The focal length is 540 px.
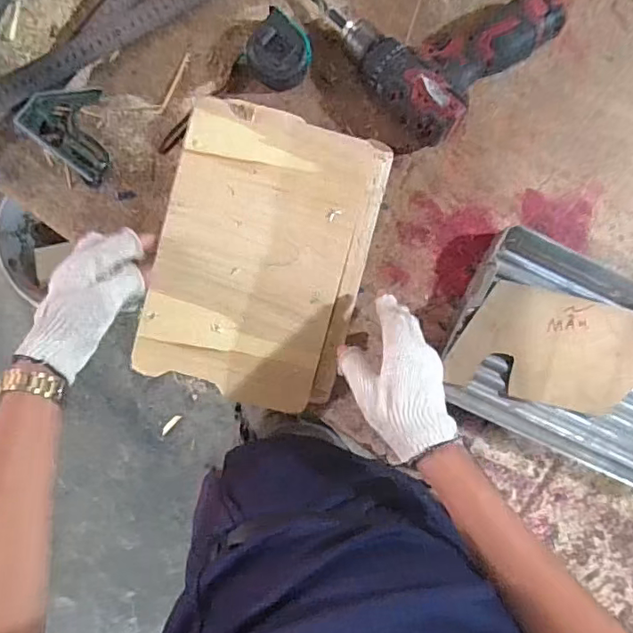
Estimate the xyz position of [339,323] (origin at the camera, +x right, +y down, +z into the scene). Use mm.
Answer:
(25, 8, 568)

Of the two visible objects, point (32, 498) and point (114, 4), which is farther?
point (114, 4)

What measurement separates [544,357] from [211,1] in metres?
0.52

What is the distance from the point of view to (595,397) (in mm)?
590

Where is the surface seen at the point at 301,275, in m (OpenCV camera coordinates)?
(-0.015, -0.041, 0.553)

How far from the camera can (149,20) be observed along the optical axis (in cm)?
56.8

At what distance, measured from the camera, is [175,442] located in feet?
4.30

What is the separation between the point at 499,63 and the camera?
55.1 cm

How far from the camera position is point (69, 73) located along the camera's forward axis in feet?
1.84

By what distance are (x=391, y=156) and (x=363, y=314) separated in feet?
0.55

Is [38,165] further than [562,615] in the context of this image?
Yes

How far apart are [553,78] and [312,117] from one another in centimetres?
26.5

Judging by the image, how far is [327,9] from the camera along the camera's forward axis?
565 mm

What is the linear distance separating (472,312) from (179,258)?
31.1 centimetres

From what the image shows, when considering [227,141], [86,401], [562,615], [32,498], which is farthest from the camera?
[86,401]

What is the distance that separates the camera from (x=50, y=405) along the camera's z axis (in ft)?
1.46

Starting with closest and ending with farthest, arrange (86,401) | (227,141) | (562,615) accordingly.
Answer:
(562,615)
(227,141)
(86,401)

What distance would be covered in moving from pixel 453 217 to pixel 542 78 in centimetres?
17.9

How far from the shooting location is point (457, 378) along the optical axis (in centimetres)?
58.1

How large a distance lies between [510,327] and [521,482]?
177mm

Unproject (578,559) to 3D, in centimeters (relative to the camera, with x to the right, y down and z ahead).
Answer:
(29.6, 27.5, 59.7)

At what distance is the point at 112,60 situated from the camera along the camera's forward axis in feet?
1.86

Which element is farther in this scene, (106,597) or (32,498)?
(106,597)
